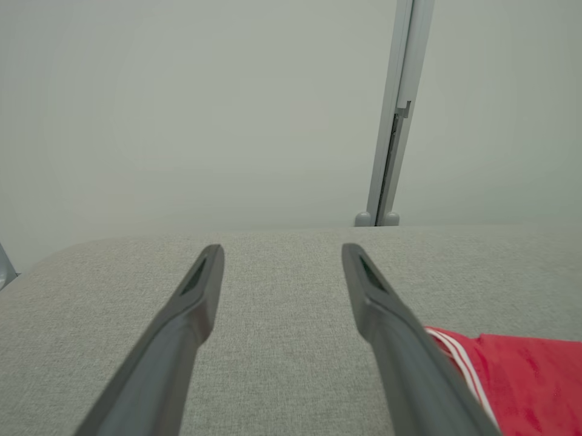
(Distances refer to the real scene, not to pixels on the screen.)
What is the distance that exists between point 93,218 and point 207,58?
18.69 inches

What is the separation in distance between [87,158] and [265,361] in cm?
67.1

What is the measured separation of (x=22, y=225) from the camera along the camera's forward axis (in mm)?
720

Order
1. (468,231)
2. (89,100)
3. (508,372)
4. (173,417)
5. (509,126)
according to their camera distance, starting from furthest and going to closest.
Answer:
(509,126)
(89,100)
(468,231)
(508,372)
(173,417)

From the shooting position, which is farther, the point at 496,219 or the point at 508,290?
the point at 496,219

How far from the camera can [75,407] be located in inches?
7.31

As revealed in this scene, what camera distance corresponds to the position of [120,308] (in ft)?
0.887

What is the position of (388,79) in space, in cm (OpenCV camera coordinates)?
(20.6, -29.4, 63.2)

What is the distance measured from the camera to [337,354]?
22.1 cm

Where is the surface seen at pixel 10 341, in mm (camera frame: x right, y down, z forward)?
(-245, 107, 241)

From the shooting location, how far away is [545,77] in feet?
2.085

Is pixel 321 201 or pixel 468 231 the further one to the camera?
pixel 321 201

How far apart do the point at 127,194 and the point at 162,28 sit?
0.364 metres

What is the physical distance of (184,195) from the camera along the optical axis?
2.347 ft

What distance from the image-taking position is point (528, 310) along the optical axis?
0.855 ft

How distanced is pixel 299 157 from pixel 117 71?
412 millimetres

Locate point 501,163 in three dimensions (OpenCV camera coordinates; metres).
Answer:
(0.515, -0.133, 0.720)

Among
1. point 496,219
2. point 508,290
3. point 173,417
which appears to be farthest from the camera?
point 496,219

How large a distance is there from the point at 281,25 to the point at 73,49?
1.336 feet

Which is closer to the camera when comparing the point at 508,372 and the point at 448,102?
the point at 508,372

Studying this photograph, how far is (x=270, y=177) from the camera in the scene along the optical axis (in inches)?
27.89

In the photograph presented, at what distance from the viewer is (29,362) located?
22.0cm

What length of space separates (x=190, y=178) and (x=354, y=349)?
586mm
